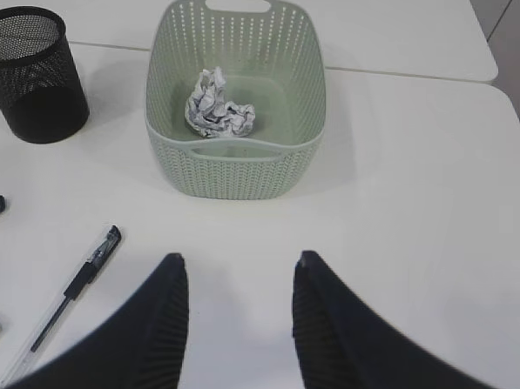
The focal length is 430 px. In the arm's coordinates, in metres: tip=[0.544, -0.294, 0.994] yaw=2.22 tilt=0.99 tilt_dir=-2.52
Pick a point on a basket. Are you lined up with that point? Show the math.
Basket: at (267, 51)
Spot straight below the gripper: (221, 376)
Error right in the image ≈ 0.050 m
Error up in the image ≈ 0.337 m
Image right, in the arm's axes = (cos(yaw), sin(yaw)) = (cos(2.22), sin(2.22)) = (-0.605, 0.797)
Image up, in the arm's axes = (-sin(yaw), cos(yaw)) = (-0.797, -0.605)
Move = error right · image right + error up · image up = 0.050 · (-0.605, 0.797) + 0.337 · (-0.797, -0.605) = (-0.299, -0.164) m
Goal = tip + move = (0.544, -0.294) + (-0.299, -0.164) = (0.245, -0.458) m
Distance to move = √((-0.299)² + (-0.164)²) = 0.341 m
Lined up (within 0.02 m)? 0.341 ≥ 0.02, so no
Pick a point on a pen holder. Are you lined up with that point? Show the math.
Pen holder: at (17, 45)
Spot straight below the gripper: (221, 376)
Error right in the image ≈ -0.205 m
Error up in the image ≈ 0.297 m
Image right, in the arm's axes = (cos(yaw), sin(yaw)) = (cos(2.22), sin(2.22)) = (-0.605, 0.797)
Image up, in the arm's axes = (-sin(yaw), cos(yaw)) = (-0.797, -0.605)
Move = error right · image right + error up · image up = -0.205 · (-0.605, 0.797) + 0.297 · (-0.797, -0.605) = (-0.113, -0.343) m
Goal = tip + move = (0.544, -0.294) + (-0.113, -0.343) = (0.431, -0.637) m
Distance to move = √((-0.113)² + (-0.343)²) = 0.361 m
Lined up (within 0.02 m)? 0.361 ≥ 0.02, so no
